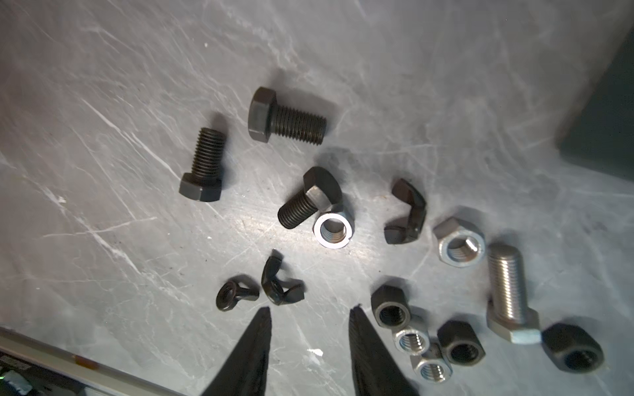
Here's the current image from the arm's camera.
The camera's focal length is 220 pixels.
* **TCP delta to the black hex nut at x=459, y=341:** right by 9.6cm, then down by 5.8cm, then forward by 2.8cm
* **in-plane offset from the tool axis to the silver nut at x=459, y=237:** right by 8.9cm, then up by 0.6cm
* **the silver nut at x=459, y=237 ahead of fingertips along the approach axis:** 4.8cm
